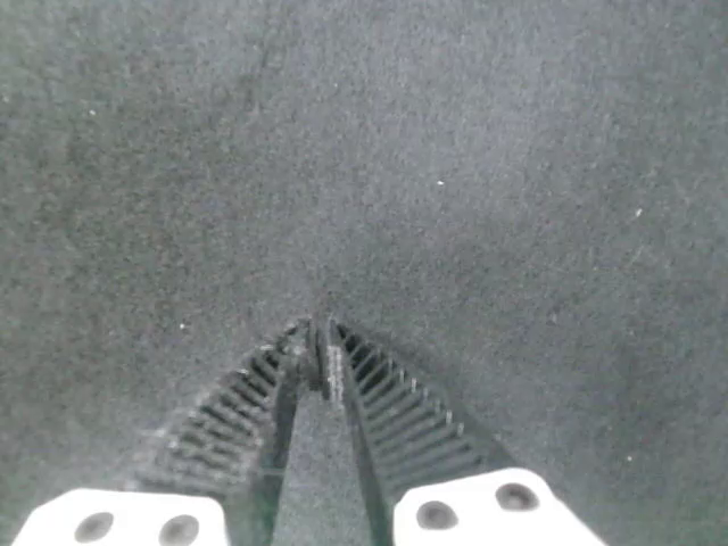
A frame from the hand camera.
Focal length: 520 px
Point (192, 75) is how far from point (302, 256) (metres)?
Answer: Around 0.05 m.
Is point (302, 256) more remote from the camera than point (477, 455)? (yes/no)
Answer: Yes.
How far from the camera would you say point (603, 378) is (metres)?
Answer: Around 0.13 m.
what is distance of point (192, 75) to the camera
Answer in metres.
Answer: Around 0.12 m.
Compute the depth of point (477, 22) in camera coordinates. Answer in metres.
Answer: Around 0.12 m.
For this image, determine the depth of point (443, 75). Answer in metres.
Answer: Around 0.12 m.
Give me the depth of point (637, 35). Answer in metres.
Answer: Around 0.12 m.
